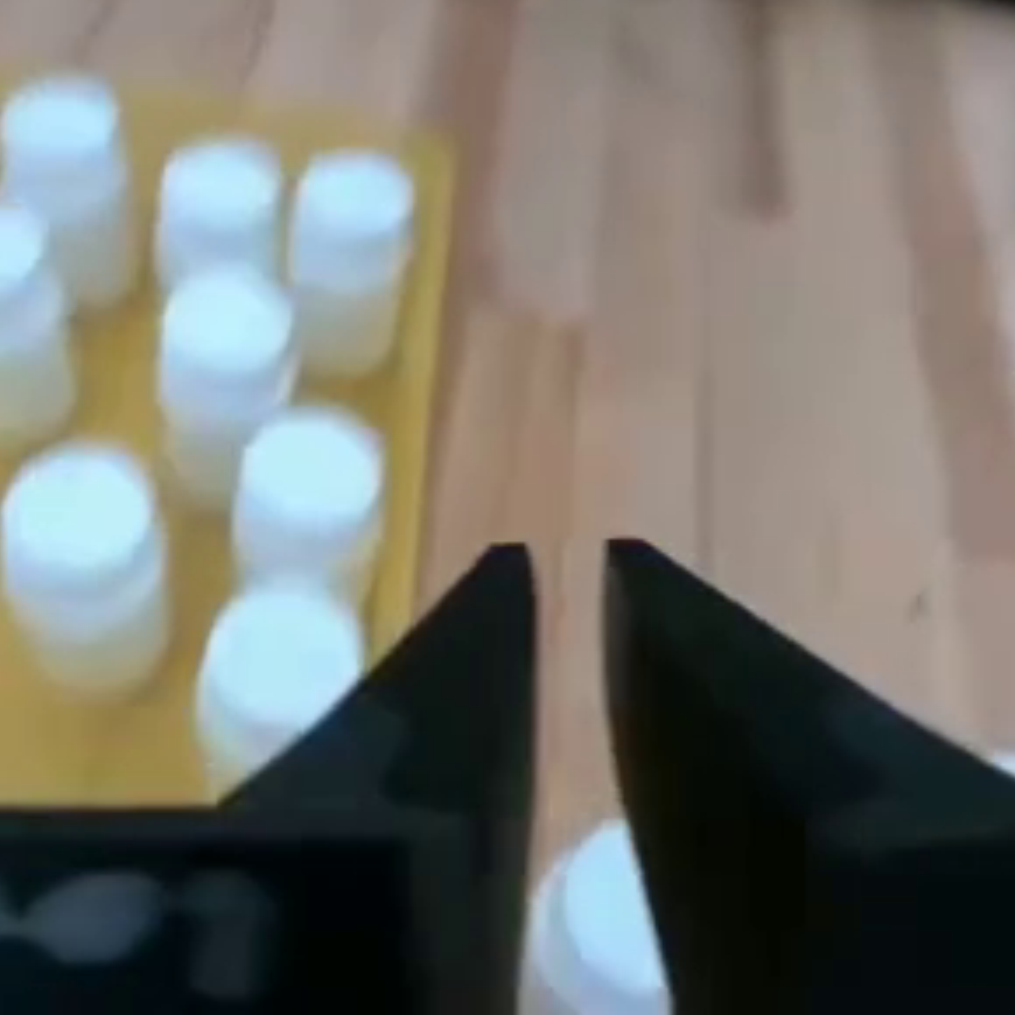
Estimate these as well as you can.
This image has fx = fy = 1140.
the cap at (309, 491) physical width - 3 cm.
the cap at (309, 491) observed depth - 28 cm.
